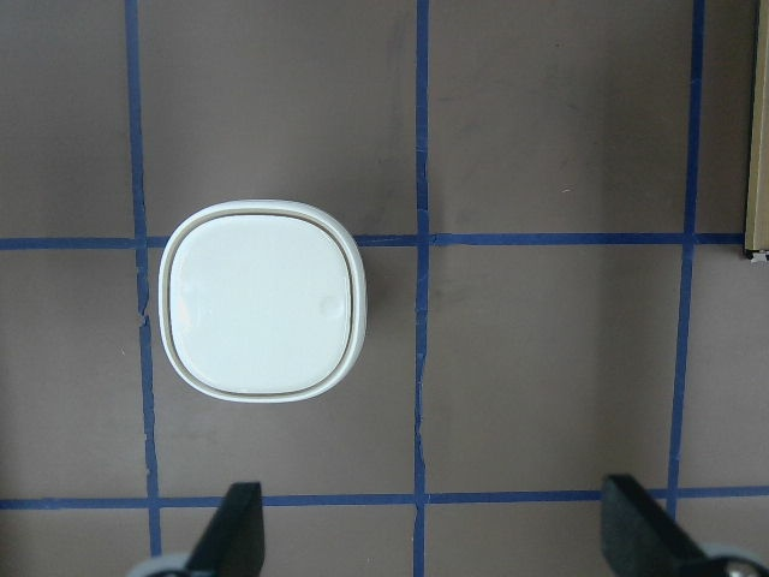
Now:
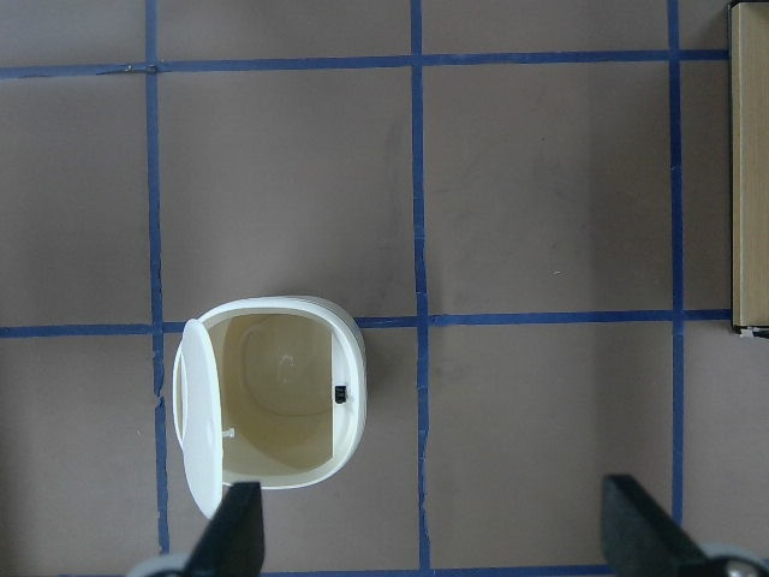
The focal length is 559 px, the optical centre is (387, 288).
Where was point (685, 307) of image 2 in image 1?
[696, 230]
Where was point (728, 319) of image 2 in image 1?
[740, 243]
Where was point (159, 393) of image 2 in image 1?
[143, 312]
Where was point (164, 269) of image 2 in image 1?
[146, 179]
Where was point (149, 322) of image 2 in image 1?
[131, 236]
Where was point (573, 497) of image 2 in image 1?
[572, 422]
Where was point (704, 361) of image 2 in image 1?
[712, 286]
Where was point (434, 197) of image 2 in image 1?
[438, 106]
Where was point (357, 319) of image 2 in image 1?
[355, 237]
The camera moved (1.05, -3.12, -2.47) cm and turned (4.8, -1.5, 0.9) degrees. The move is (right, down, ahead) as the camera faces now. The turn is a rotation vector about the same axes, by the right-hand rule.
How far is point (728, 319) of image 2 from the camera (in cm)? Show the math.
Same point in image 1: (740, 243)
Lens distortion: small
With the camera's turn undone = (740, 243) rotated by (-4.8, 1.5, -0.9) degrees = (759, 284)
Parallax in y = 284 − 319 = -35 px
Pixels from centre = 284 − 288 = -4 px
Depth = (focal length × move down − pixels from centre × move ahead) / parallax = (559 × (-3.12) − (-4) × (-2.47)) / (-35) = (-1744.08 − 9.88) / (-35) = -1753.96 / (-35) = 50.1 cm
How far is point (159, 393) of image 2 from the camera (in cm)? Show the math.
Same point in image 1: (143, 312)
Lens distortion: small
With the camera's turn undone = (143, 312) rotated by (-4.8, 1.5, -0.9) degrees = (159, 362)
Parallax in y = 362 − 393 = -31 px
Pixels from centre = 362 − 288 = 74 px
Depth = (focal length × move down − pixels from centre × move ahead) / parallax = (559 × (-3.12) − 74 × (-2.47)) / (-31) = (-1744.08 − (-182.78)) / (-31) = -1561.3 / (-31) = 50.4 cm
